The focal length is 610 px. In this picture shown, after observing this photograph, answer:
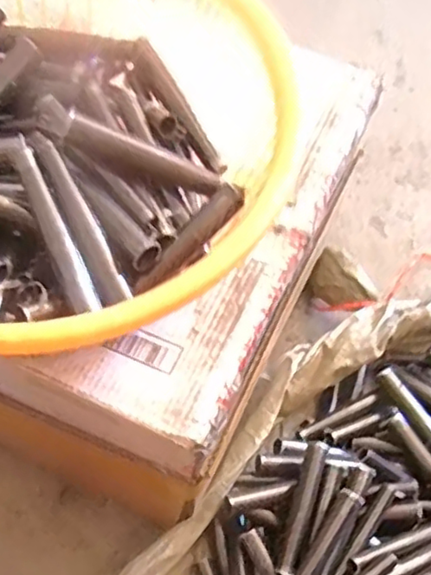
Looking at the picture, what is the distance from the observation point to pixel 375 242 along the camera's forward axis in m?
0.97

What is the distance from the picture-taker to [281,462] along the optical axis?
716mm

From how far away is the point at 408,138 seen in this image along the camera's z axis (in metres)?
1.09

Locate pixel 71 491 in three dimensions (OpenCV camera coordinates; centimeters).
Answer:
(-17.9, 25.5, 72.2)

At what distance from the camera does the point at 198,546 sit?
0.69m

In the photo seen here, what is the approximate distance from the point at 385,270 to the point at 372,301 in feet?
0.35

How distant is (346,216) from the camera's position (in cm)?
98.8

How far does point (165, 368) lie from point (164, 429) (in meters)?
0.06

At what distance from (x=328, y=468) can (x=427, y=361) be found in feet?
0.73

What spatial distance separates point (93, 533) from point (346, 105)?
0.54 m

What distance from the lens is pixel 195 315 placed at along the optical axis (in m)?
0.54

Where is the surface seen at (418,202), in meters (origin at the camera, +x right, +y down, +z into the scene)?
(0.290, -0.109, 1.023)

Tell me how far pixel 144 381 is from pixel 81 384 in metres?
0.05

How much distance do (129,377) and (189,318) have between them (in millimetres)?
75

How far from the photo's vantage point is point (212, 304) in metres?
0.55

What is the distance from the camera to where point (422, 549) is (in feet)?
2.18

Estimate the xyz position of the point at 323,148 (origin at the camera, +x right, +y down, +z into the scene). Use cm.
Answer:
(9.6, -12.1, 65.6)

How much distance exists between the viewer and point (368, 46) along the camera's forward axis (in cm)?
118.4
